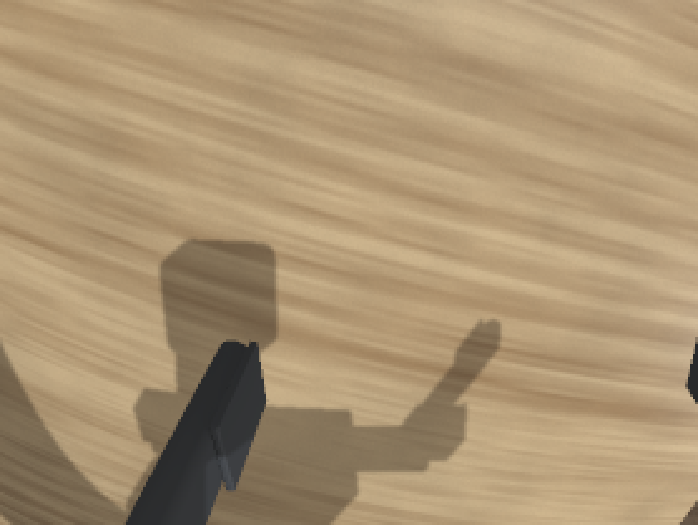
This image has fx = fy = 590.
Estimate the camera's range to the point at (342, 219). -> Looks like 17 centimetres.
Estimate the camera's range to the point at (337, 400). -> Looks like 19 centimetres.
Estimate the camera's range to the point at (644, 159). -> Looks like 15 centimetres.
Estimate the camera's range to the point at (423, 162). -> Looks like 16 centimetres.
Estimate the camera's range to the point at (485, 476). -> Looks like 20 centimetres.
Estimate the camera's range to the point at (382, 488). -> Looks like 21 centimetres.
